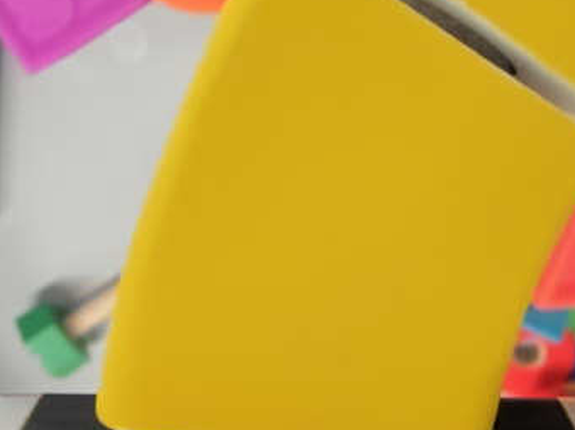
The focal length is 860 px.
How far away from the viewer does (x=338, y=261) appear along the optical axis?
82 mm

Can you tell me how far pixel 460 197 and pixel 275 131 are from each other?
19 millimetres

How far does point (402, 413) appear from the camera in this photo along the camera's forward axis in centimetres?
8.7

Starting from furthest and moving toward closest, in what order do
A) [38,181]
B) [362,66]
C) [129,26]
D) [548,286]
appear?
[38,181]
[129,26]
[548,286]
[362,66]

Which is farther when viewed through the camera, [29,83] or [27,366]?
[27,366]

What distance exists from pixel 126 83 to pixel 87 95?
1.8 centimetres

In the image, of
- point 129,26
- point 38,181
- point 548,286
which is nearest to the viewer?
point 548,286

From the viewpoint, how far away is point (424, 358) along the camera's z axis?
85 millimetres

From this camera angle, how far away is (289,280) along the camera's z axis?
82 millimetres

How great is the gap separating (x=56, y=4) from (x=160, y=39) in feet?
0.199

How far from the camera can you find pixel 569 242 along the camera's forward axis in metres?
0.296

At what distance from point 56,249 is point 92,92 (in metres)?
0.077

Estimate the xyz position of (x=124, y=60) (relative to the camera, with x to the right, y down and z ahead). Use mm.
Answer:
(-70, -67, 377)

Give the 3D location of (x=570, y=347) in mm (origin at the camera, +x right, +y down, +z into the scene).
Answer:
(133, 63, 400)

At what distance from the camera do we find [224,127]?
0.253 feet

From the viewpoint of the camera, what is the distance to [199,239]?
8.0 centimetres

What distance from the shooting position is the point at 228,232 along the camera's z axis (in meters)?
0.080

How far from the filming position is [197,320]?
0.271 feet

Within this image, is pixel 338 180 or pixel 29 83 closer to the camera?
pixel 338 180

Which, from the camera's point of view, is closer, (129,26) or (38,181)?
(129,26)

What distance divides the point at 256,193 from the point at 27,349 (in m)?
0.365

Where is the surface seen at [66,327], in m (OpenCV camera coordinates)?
(-0.100, 0.051, 0.400)

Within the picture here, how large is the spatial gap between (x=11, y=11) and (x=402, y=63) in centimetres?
27.6
